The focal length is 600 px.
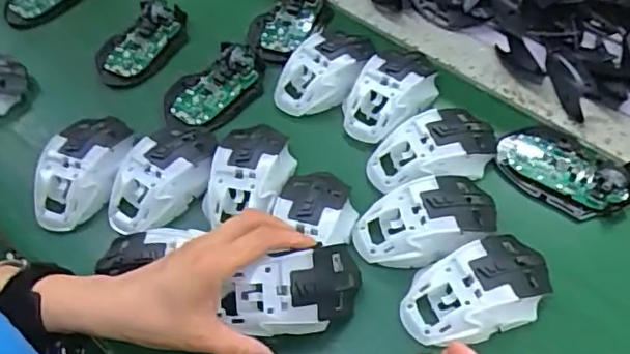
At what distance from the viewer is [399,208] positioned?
18.91 inches

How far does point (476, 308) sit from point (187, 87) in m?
0.35

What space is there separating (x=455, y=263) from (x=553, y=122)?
0.20 m

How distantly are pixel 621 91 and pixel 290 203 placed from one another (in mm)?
325

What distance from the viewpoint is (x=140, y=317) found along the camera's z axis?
0.38 meters

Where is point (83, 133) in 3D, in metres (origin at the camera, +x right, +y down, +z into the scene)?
(-0.211, -0.040, 0.547)

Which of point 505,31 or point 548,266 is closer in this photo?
point 548,266

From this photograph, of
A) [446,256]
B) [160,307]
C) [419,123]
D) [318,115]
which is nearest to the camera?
[160,307]

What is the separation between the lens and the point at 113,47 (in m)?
0.63

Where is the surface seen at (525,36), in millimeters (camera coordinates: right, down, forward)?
(216, -144, 615)

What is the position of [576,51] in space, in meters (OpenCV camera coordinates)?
(0.267, -0.128, 0.613)

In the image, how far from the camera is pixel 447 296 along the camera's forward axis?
44.5 cm

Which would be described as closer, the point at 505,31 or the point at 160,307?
the point at 160,307

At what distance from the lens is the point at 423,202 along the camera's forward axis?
1.561 ft

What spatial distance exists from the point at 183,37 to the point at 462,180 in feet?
1.07

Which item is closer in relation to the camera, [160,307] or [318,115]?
[160,307]

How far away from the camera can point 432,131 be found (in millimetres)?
518

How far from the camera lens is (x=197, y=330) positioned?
39.0 centimetres

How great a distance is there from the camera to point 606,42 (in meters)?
0.61

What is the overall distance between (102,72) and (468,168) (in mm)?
378

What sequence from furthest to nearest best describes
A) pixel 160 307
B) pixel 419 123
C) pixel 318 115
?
pixel 318 115 → pixel 419 123 → pixel 160 307

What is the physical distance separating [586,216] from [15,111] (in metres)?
0.55

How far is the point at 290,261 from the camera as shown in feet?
1.38
